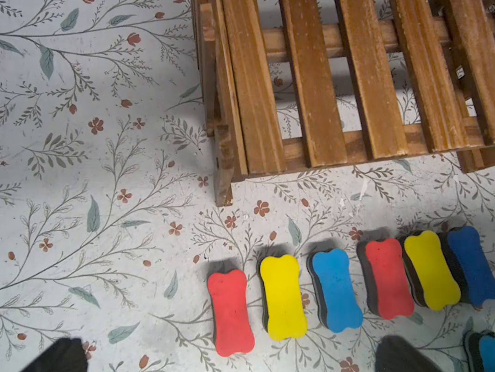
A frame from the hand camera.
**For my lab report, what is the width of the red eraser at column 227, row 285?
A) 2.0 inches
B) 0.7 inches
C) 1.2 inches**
C)

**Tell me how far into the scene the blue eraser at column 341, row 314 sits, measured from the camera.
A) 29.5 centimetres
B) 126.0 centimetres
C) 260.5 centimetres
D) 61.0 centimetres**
A)

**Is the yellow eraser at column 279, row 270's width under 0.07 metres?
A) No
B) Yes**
B)

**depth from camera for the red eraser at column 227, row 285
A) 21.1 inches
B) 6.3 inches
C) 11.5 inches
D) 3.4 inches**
C)

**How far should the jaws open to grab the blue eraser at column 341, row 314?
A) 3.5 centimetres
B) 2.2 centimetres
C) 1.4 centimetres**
A)

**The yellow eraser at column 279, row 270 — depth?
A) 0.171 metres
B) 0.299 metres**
B)

